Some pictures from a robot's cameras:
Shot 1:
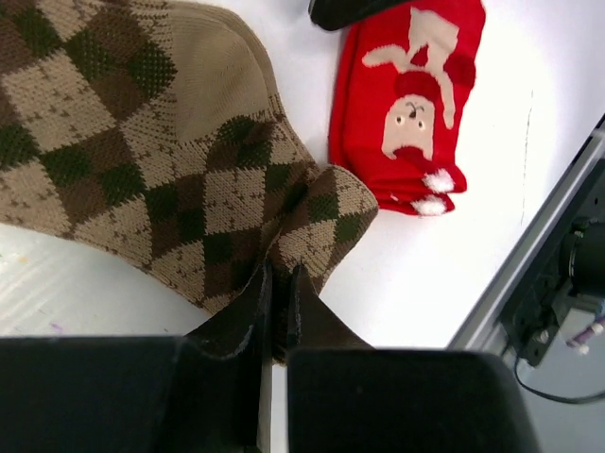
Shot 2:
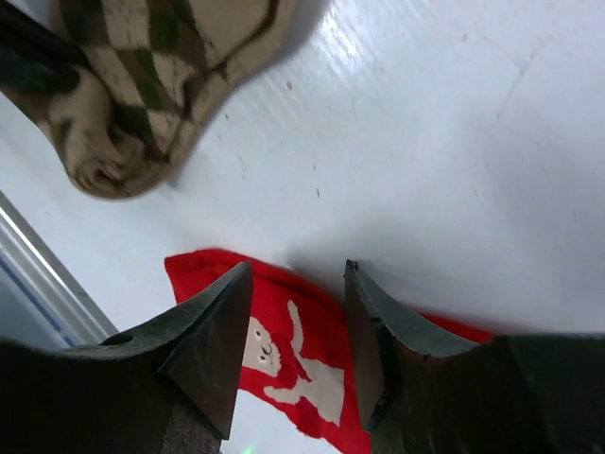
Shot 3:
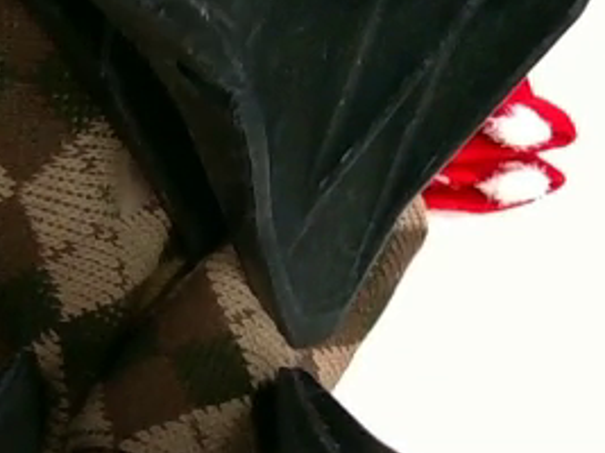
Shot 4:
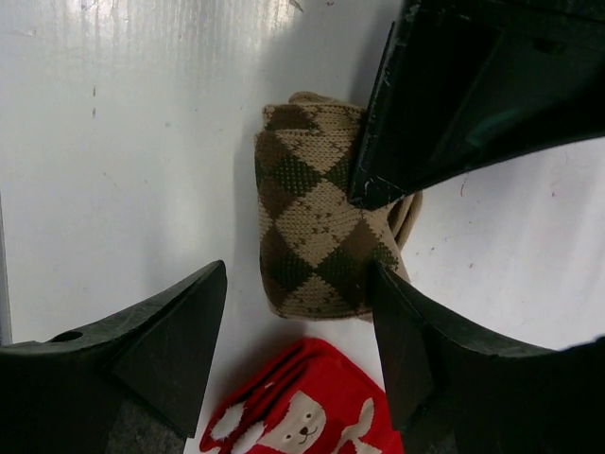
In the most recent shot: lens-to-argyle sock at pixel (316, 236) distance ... 5.4 in.
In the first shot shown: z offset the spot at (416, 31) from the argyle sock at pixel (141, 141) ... 2.2 in.
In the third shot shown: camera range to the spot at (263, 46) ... 4.2 in.
